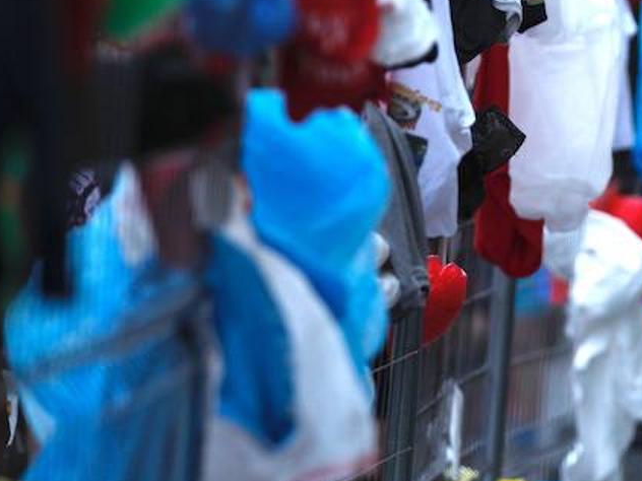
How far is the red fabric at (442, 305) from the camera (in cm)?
1250.0
